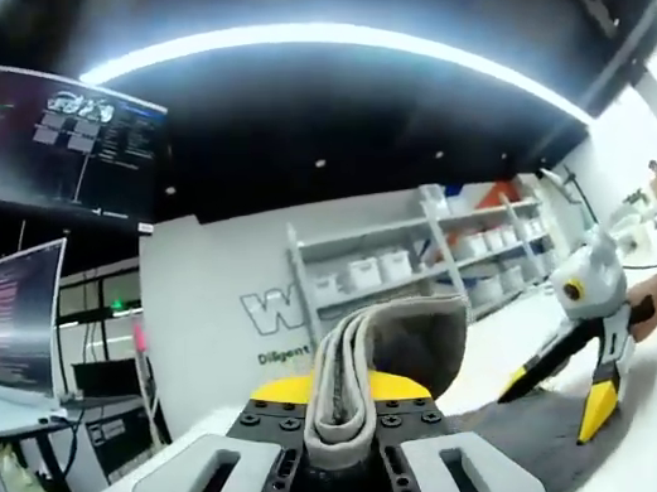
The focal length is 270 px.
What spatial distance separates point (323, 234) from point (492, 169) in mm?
3211

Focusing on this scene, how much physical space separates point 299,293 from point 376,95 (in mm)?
2165

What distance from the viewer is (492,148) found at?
131.99 inches

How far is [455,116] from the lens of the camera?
2653 mm

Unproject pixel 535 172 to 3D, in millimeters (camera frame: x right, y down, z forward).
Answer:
(4525, -1677, 4428)

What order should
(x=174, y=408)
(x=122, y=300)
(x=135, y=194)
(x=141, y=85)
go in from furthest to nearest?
(x=122, y=300) → (x=174, y=408) → (x=141, y=85) → (x=135, y=194)

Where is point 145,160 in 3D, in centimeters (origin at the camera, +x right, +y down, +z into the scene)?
(-38.0, -18.0, 44.2)

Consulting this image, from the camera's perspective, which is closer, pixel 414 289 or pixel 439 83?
pixel 439 83

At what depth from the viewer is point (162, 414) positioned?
6.156 ft

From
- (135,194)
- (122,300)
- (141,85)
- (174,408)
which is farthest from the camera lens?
(122,300)

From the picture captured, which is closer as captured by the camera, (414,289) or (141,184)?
(141,184)

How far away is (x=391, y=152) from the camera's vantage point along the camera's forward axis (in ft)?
9.707

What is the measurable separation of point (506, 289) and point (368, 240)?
1976 millimetres

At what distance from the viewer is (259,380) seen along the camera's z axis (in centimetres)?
238.3

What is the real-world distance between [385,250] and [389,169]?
3.351ft

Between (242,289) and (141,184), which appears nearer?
(141,184)

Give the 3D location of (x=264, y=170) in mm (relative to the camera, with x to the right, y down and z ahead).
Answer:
(-667, -779, 2649)

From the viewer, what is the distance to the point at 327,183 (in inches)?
122.78

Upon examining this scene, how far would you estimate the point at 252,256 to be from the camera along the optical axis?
2899 millimetres

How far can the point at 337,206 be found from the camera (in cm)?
339.1

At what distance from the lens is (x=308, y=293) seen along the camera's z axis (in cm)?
221.1

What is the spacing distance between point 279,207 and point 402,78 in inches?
80.15

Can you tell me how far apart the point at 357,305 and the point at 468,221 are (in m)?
1.896
